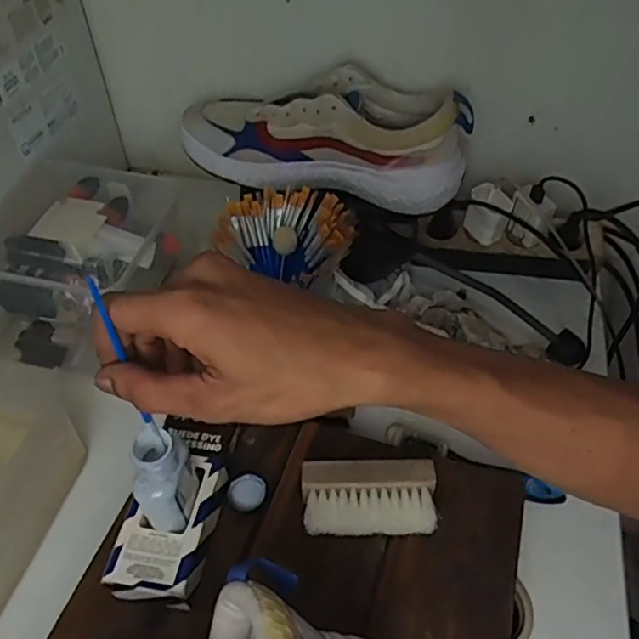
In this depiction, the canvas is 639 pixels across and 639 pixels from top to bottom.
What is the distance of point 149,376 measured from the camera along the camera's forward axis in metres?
0.288

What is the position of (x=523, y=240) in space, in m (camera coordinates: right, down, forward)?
(0.214, -0.083, 0.627)

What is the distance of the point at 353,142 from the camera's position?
572 millimetres

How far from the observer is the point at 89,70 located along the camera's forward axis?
68.7 cm

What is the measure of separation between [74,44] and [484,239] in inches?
19.37

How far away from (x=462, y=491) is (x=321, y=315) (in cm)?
22.1

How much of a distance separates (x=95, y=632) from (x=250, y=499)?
129 millimetres

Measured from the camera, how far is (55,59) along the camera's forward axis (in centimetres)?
62.2

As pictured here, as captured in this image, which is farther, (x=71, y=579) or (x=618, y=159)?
(x=618, y=159)

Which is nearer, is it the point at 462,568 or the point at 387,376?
the point at 387,376

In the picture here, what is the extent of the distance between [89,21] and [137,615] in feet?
2.002

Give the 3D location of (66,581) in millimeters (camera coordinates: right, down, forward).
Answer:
(-192, 199, 453)

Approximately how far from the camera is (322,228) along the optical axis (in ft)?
1.615

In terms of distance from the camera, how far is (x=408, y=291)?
0.628 meters

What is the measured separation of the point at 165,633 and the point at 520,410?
0.266m

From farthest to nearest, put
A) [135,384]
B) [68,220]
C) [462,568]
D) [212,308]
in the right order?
1. [68,220]
2. [462,568]
3. [135,384]
4. [212,308]

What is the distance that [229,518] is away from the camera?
433 mm

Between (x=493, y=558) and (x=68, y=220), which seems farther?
(x=68, y=220)

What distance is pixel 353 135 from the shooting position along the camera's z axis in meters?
0.566

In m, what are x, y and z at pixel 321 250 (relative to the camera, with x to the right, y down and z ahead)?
(0.002, -0.057, 0.494)

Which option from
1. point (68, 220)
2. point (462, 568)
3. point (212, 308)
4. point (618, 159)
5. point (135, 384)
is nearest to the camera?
point (212, 308)

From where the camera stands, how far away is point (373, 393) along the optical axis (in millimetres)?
280

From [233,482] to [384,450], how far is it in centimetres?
11.6
